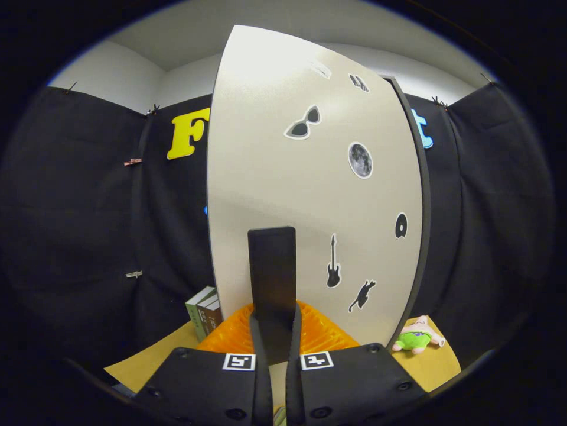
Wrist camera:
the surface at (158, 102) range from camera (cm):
73.8
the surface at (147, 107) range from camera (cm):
74.5
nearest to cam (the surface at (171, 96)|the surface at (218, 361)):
surface at (218, 361)
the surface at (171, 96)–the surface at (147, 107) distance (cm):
18.0
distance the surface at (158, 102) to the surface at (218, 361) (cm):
124.3
